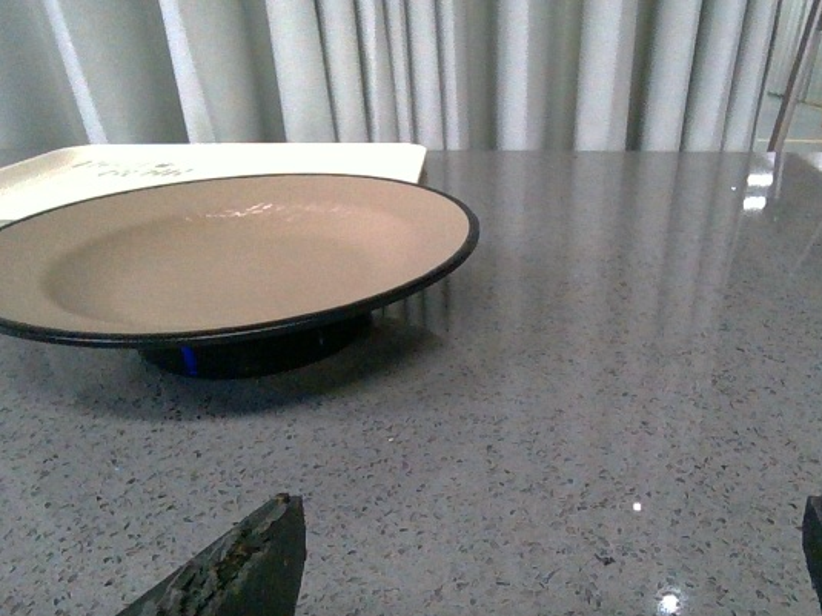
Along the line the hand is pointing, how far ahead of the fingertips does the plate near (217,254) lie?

24.6 cm.

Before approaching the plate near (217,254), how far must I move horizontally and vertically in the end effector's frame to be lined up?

Left by 15.9 cm, down by 3.9 cm.

